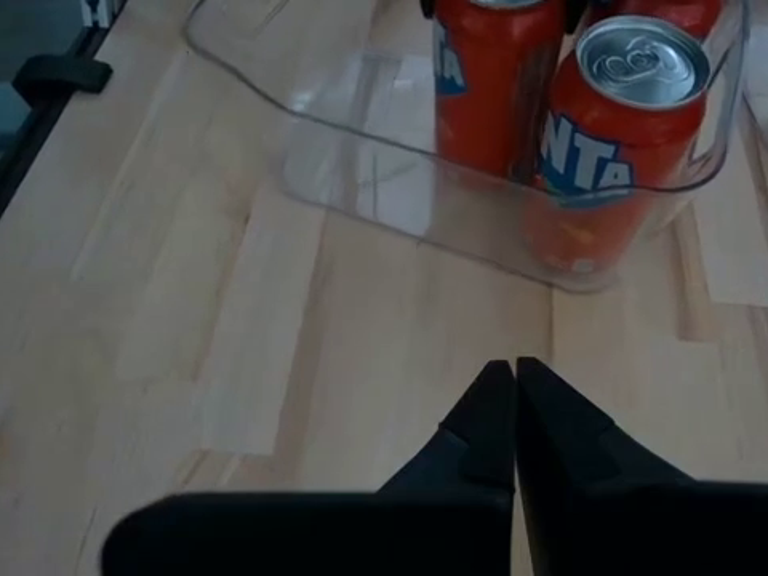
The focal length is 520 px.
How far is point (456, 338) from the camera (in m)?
0.288
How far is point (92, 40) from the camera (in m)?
0.398
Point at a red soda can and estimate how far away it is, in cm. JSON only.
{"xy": [624, 119], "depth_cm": 20.7}
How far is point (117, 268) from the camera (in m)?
0.303
